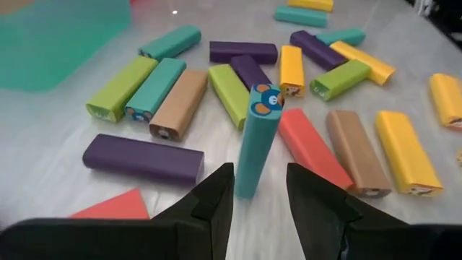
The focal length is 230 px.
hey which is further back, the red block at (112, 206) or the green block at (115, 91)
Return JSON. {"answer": "green block"}
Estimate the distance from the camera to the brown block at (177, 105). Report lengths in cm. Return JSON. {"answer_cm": 18.8}
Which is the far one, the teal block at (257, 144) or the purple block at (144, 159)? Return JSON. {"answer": "purple block"}
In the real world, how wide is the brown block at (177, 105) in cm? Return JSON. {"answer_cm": 2.6}
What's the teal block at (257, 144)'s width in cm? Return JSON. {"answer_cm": 1.5}
